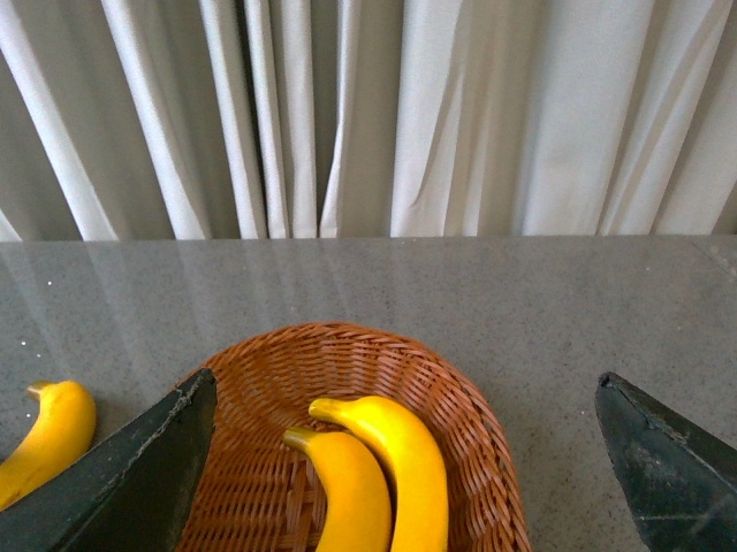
<question>How far is the woven basket at pixel [259, 499] from the fingertips, broken down into sideways, up-down and forward-back in centimeters? Answer in JSON. Use signs: + is right and down and forward.</question>
<answer>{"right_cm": -8, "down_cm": 21, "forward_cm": 12}</answer>
<question>the banana at pixel [60, 436] less than 60 cm from the end effector fingertips
Answer in JSON.</question>
<answer>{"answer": true}</answer>
